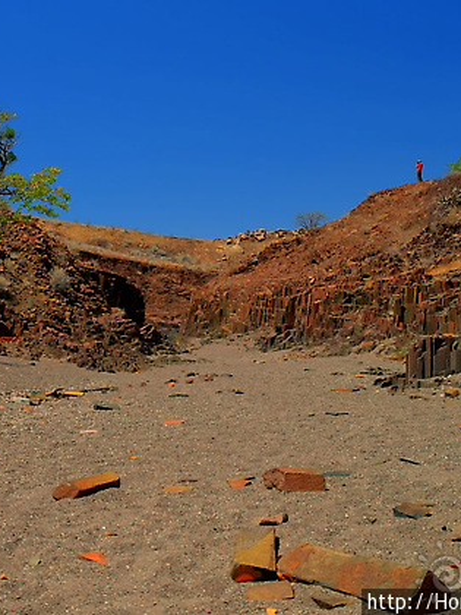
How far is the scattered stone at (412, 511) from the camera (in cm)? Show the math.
Endpoints: (392, 509), (432, 511)
Actual span ~ 26.9 cm
Apparent span = sqrt((432 - 392)**2 + (511 - 509)**2) = 40 px
Focal length ~ 740 px
Depth = focal length * actual span / apparent span = 740 * 26.9 / 40 = 497.6 cm
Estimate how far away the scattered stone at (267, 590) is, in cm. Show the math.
Endpoints: (245, 593), (293, 589)
Actual span ~ 25.9 cm
Apparent span = sqrt((293 - 245)**2 + (593 - 589)**2) = 48 px
Depth = focal length * actual span / apparent span = 740 * 25.9 / 48 = 399.3 cm
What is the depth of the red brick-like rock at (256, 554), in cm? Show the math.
Endpoints: (253, 528), (253, 581)
Actual span ~ 30.4 cm
Apparent span = 581 - 528 = 53 px
Depth = focal length * actual span / apparent span = 740 * 30.4 / 53 = 424.5 cm
